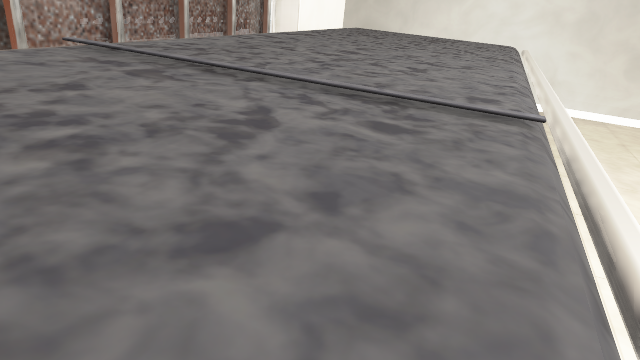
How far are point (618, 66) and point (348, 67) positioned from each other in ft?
16.071

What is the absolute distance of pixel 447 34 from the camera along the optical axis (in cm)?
496.9

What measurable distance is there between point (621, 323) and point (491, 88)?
45.34 inches

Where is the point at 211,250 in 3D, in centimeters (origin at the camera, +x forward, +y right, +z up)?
(19.5, -5.0, -3.3)

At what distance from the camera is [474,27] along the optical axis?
4.836 metres

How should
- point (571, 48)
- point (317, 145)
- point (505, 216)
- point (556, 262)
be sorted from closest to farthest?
point (556, 262) → point (505, 216) → point (317, 145) → point (571, 48)

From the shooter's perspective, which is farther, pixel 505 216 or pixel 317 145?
pixel 317 145

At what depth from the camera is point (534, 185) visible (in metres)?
0.314

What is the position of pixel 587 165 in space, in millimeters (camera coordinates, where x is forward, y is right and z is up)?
(400, 254, 14)

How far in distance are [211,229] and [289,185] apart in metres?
0.071

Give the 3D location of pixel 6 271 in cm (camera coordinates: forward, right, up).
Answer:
(16.8, -12.6, -3.7)

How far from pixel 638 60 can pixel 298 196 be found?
17.777ft

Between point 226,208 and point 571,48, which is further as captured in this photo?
point 571,48

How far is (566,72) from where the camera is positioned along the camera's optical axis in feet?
15.209

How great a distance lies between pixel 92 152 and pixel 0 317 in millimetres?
165

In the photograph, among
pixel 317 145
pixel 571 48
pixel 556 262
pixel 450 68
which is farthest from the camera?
pixel 571 48

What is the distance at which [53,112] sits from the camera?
0.364 m

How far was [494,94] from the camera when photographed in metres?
0.656

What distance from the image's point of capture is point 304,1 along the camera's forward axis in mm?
1896

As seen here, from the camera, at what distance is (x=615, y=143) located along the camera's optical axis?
138.72 inches

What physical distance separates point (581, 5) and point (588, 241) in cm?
360.9

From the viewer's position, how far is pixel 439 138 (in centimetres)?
40.1

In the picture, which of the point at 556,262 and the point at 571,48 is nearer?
the point at 556,262
